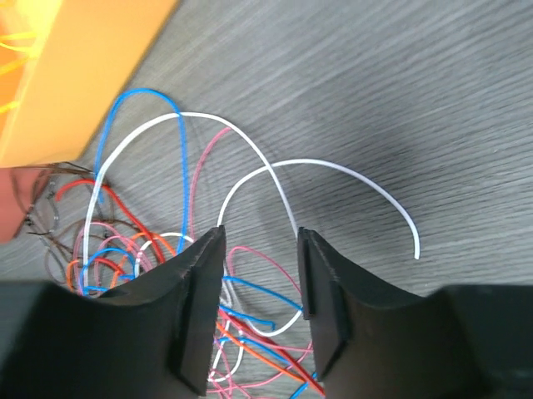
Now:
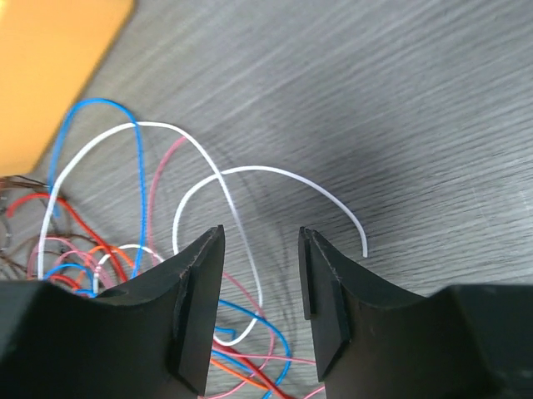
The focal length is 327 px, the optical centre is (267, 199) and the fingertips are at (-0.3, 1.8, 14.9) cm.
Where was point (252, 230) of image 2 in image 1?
[295, 223]
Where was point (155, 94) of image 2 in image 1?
[200, 84]
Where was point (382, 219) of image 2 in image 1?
[434, 218]
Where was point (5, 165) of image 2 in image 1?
[53, 154]
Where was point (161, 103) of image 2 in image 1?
[206, 94]
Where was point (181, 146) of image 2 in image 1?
[225, 137]
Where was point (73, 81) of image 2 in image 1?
[121, 72]
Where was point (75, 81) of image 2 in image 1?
[122, 72]
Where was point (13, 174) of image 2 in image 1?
[61, 160]
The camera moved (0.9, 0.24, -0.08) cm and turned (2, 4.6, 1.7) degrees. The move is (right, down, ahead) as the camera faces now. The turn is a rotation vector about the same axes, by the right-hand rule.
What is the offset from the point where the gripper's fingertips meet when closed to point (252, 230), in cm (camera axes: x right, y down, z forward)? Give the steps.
Same point in image 1: (295, 223)
Lens distortion: small
Without the rotation = (295, 223) rotated by (-2, -4.6, -1.7) degrees = (270, 234)
Disparity in x = 270 - 252 = 18 px
Pixels from centre = 270 - 267 = 3 px
Depth = (focal length * move right - pixels from centre * move ahead) / disparity = (327 * 0.9 - 3 * (-0.08)) / 18 = (294.3 - (-0.24)) / 18 = 294.54 / 18 = 16.4 cm
Right of the camera = (x - centre x) * depth / focal length = (252 - 267) * 16.4 / 327 = -0.8 cm
Down from the camera = (y - centre y) * depth / focal length = (230 - 199) * 16.4 / 327 = 1.6 cm
From the fingertips = (right, down, depth) - fingertips = (-0.8, 1.6, 16.4) - (-0.3, 1.8, 14.9) = (-0.5, -0.2, 1.5) cm
If I closed now, would that point be between the fingertips? maybe
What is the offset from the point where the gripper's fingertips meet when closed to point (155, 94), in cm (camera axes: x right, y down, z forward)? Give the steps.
Same point in image 1: (200, 84)
Lens distortion: small
Without the rotation = (200, 84) rotated by (-2, -4.6, -1.7) degrees = (170, 97)
Disparity in x = 170 - 155 = 15 px
Pixels from centre = 170 - 267 = -97 px
Depth = (focal length * move right - pixels from centre * move ahead) / disparity = (327 * 0.9 - (-97) * (-0.08)) / 15 = (294.3 - 7.76) / 15 = 286.54 / 15 = 19.1 cm
Right of the camera = (x - centre x) * depth / focal length = (155 - 267) * 19.1 / 327 = -6.5 cm
Down from the camera = (y - centre y) * depth / focal length = (94 - 199) * 19.1 / 327 = -6.1 cm
From the fingertips = (right, down, depth) - fingertips = (-6.5, -6.1, 19.1) - (-0.3, 1.8, 14.9) = (-6.2, -7.9, 4.2) cm
If I closed now, would that point be between the fingertips? no
